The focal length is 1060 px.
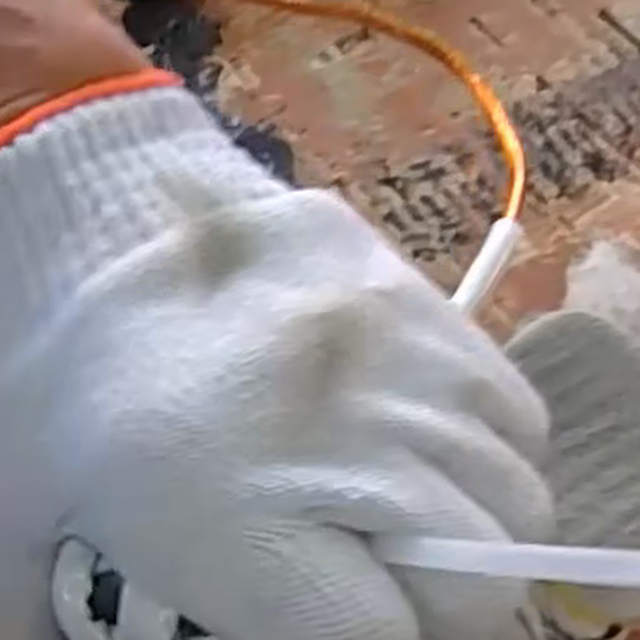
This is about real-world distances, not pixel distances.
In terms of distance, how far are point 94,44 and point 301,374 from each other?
0.098 meters

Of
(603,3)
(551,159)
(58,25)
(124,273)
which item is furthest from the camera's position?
(603,3)

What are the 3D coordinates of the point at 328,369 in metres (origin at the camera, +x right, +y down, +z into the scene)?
(0.001, 0.009, 0.193)

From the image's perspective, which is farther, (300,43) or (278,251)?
(300,43)

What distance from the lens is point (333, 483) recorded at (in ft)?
0.606

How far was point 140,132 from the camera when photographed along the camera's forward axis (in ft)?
0.762

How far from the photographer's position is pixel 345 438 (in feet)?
0.625

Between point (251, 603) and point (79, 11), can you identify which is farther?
point (79, 11)

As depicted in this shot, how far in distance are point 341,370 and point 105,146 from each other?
0.075 m

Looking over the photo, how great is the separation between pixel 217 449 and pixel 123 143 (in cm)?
8.2

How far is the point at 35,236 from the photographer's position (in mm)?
220

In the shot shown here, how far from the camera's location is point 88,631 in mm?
204

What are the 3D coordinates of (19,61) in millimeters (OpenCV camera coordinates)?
(-67, -58, 232)

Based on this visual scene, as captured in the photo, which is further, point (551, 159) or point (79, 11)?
point (551, 159)

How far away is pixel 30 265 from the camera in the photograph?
22.0 cm

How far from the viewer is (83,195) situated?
21.8cm

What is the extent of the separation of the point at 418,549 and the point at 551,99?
1.280ft

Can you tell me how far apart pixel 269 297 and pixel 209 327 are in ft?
0.048

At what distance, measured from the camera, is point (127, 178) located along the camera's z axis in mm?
222

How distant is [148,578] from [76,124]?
9.8 cm

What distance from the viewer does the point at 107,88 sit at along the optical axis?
235 millimetres

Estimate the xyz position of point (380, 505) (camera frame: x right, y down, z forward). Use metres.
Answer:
(0.010, 0.032, 0.186)

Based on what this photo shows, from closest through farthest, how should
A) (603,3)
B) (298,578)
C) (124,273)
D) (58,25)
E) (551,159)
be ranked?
(298,578), (124,273), (58,25), (551,159), (603,3)
